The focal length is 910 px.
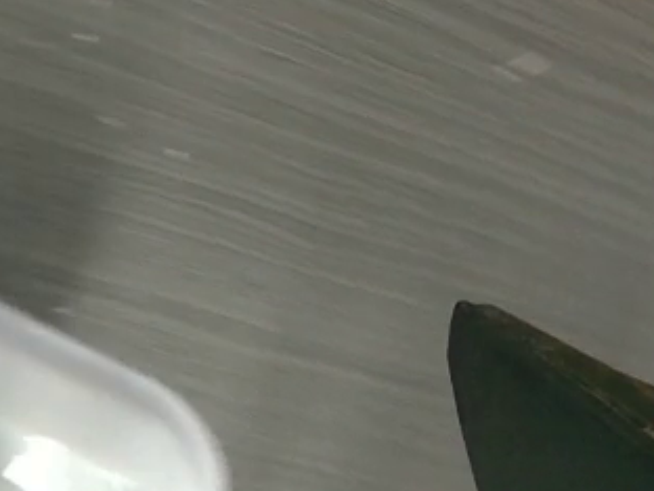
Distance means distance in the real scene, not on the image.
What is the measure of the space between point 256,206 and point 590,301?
0.541 feet

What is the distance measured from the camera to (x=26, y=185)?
32.1 cm

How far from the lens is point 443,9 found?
0.38 meters

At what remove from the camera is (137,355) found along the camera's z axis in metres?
0.34

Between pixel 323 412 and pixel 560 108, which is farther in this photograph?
pixel 560 108

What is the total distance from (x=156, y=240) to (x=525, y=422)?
24.2cm

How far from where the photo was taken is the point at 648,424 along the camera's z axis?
9.5cm

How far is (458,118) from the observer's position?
391mm

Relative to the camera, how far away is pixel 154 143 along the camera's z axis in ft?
1.11

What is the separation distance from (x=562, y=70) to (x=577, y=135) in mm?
30

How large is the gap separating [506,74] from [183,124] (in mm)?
145

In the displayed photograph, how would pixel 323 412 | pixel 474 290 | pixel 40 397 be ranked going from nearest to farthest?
pixel 40 397, pixel 323 412, pixel 474 290

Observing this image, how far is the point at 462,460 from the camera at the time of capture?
40.8 cm

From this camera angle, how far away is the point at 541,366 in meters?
0.11

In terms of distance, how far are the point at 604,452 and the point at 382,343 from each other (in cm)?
29.0

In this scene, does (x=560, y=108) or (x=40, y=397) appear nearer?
(x=40, y=397)

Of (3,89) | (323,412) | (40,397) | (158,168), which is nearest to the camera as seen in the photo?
(40,397)

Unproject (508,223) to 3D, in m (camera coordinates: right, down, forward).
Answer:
(0.077, -0.010, 0.406)

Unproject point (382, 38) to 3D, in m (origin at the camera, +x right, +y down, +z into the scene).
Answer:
(0.022, -0.085, 0.374)

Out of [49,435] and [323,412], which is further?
[323,412]

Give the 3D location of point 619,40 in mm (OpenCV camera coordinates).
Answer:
(129, -92, 421)

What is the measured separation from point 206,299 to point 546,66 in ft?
0.59

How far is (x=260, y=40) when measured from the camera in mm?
353
